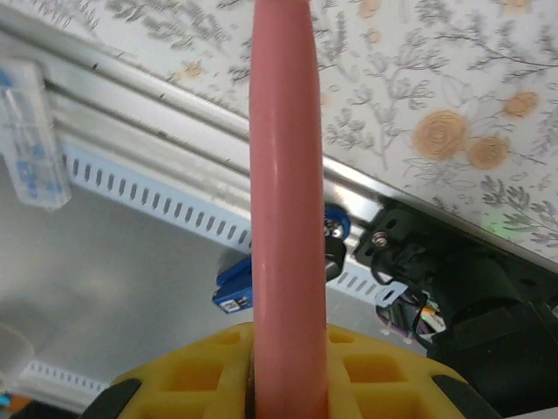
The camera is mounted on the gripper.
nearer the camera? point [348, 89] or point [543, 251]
point [348, 89]
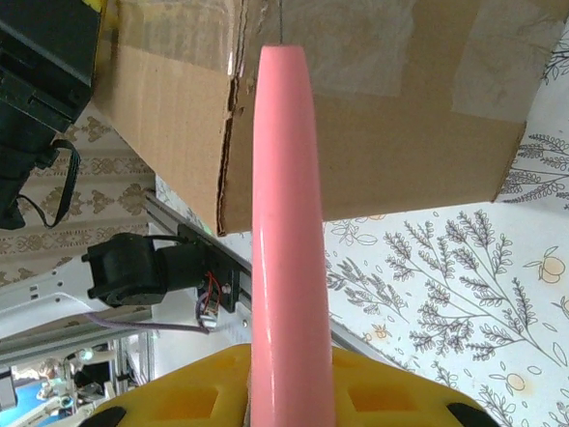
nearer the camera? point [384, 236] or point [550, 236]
point [550, 236]
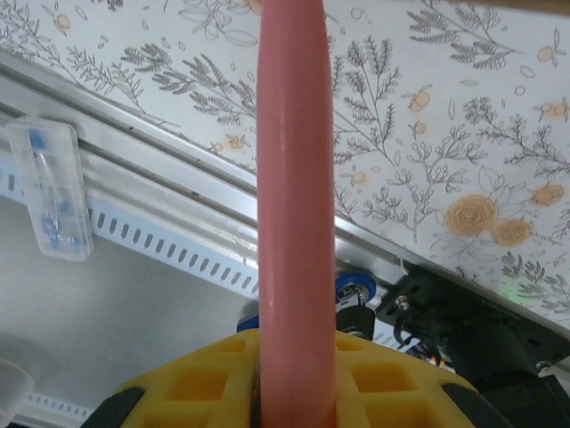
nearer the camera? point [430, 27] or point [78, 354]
point [430, 27]
